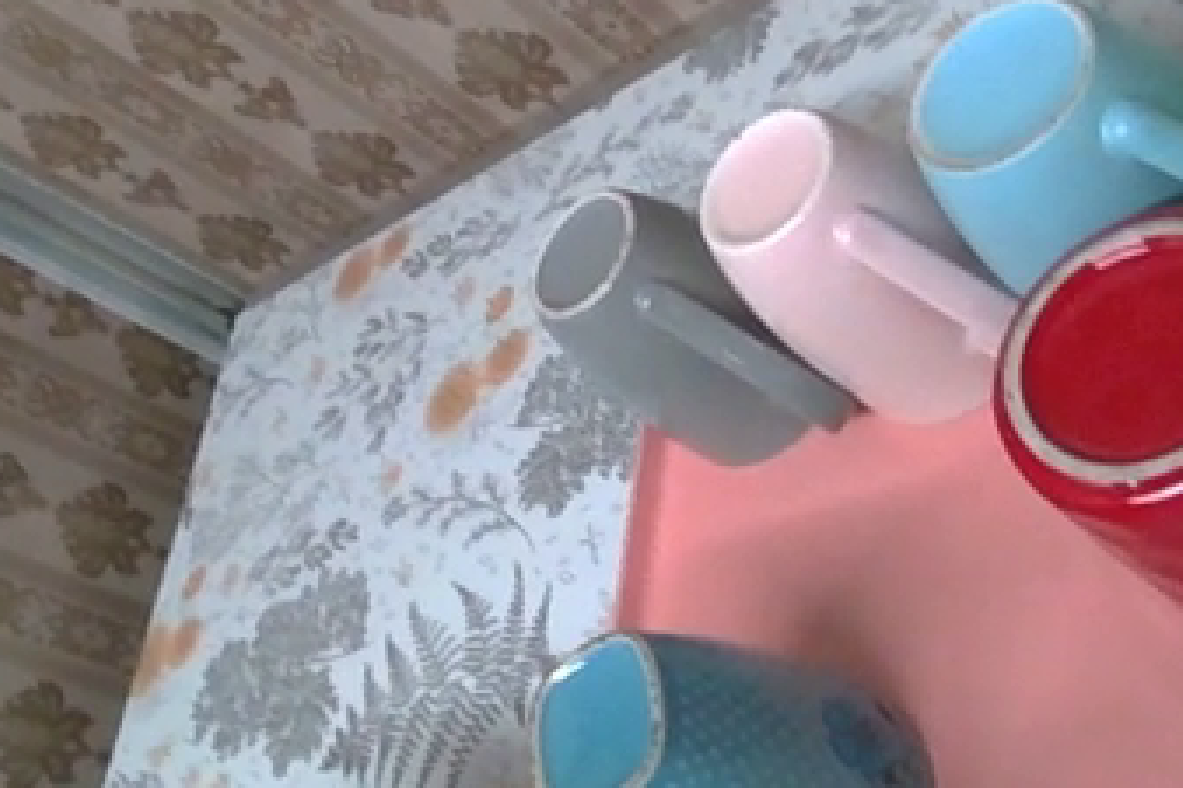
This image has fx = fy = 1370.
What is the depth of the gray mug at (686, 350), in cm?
50.8
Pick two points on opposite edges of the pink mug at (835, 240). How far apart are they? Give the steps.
True span ≈ 11.9 cm
Edge pixels: (754, 123), (956, 414)
Span in pixels = sqrt((956 - 754)^2 + (414 - 123)^2) = 354 px
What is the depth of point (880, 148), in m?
0.42
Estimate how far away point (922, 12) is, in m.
0.57
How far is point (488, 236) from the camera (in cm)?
75.6
